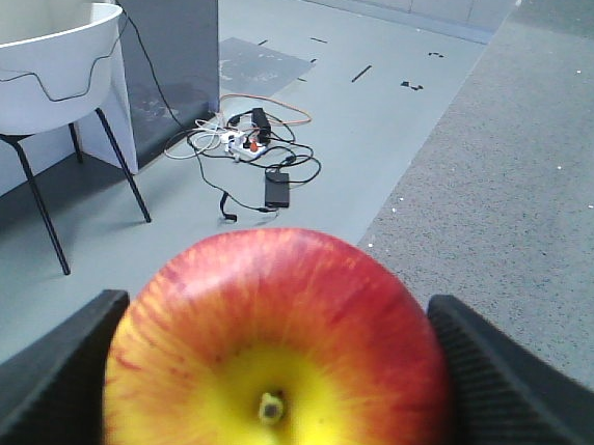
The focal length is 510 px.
Q: need distance the spot at pixel (84, 59) to the spot at pixel (172, 28)
(Unit: meters)
A: approx 0.68 m
Q: Can you measure the spot at pixel (211, 114) to the spot at pixel (567, 114) in meters?
A: Roughly 1.81 m.
Q: how far the spot at pixel (149, 63) from the spot at pixel (449, 250)
(Unit: meters)
A: Approximately 1.65 m.
Q: Is the spot at pixel (284, 268) nearer the camera than the spot at pixel (211, 114), or is it the reverse?
A: Looks like the spot at pixel (284, 268).
Q: Given 4 m, is the spot at pixel (149, 63) nearer the camera than that? (yes/no)
A: yes
Q: Quick one: the spot at pixel (567, 114) or the spot at pixel (84, 59), which is farther out from the camera?
A: The spot at pixel (84, 59), I'd say.
Q: What distance separates the spot at pixel (172, 28) from the camera in meters?
A: I'd estimate 2.02 m.
Q: Camera distance of the spot at pixel (449, 250) in meters?
A: Estimated at 0.70 m.
